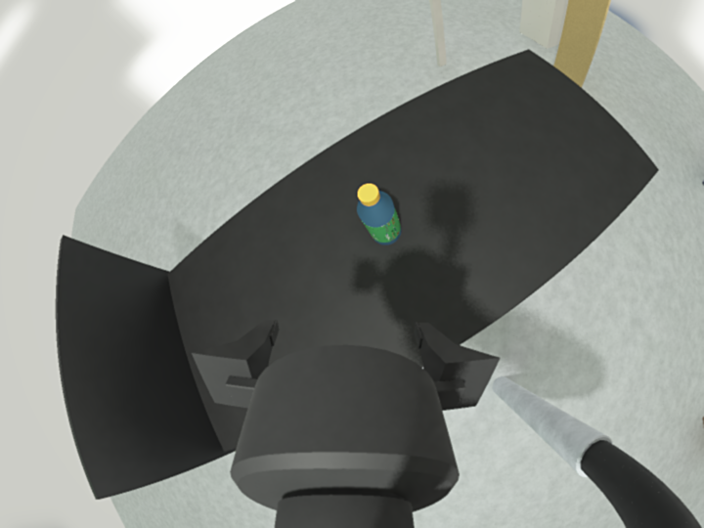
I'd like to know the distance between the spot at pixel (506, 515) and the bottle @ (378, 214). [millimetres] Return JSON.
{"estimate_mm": 1643}
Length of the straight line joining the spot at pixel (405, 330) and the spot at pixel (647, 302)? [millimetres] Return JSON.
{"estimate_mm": 1600}
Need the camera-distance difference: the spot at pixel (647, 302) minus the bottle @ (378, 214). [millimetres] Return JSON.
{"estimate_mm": 468}
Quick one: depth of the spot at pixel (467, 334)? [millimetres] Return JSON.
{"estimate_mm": 432}
